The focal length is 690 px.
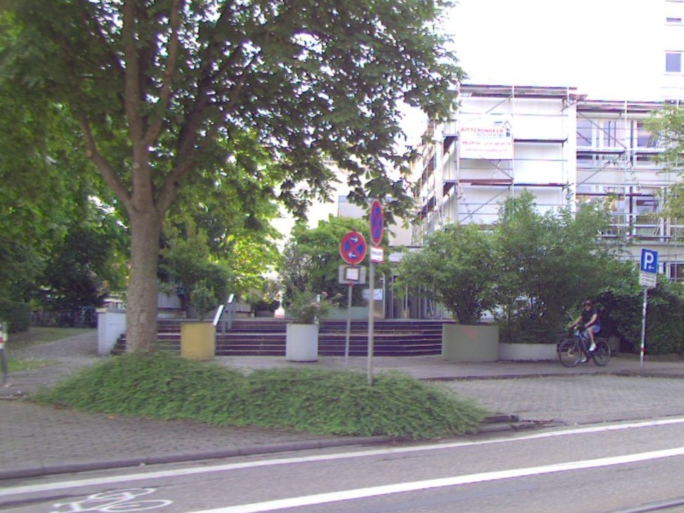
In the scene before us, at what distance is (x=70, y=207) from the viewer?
71.5 feet

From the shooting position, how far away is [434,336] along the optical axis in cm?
2264

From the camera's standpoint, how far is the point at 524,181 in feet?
107

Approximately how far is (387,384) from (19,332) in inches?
705

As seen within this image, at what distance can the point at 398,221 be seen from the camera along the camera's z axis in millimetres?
28658

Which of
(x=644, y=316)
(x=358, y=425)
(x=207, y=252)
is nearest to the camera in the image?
(x=358, y=425)

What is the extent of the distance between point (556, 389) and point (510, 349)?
6.32m

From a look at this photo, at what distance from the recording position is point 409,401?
9.80 metres

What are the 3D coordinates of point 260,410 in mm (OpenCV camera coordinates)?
(-1163, 2117, 9866)

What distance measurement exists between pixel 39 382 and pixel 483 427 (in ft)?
24.8

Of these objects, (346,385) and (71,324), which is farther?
(71,324)

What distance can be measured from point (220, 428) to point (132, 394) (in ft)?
9.68

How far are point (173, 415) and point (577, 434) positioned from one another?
5443mm

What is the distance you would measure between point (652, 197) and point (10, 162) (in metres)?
33.1

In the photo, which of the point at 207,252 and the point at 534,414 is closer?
the point at 534,414

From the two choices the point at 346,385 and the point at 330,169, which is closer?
the point at 346,385

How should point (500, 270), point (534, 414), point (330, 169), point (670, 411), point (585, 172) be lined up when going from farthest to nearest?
1. point (585, 172)
2. point (500, 270)
3. point (330, 169)
4. point (670, 411)
5. point (534, 414)

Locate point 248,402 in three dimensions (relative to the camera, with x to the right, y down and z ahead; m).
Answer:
(-1.40, 2.11, 10.35)

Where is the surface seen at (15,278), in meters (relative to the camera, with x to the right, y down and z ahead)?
(-10.95, 0.74, 24.03)

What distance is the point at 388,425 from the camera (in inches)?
367

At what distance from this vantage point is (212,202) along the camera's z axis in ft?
37.8

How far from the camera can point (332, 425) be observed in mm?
9118

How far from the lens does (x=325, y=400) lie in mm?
10187
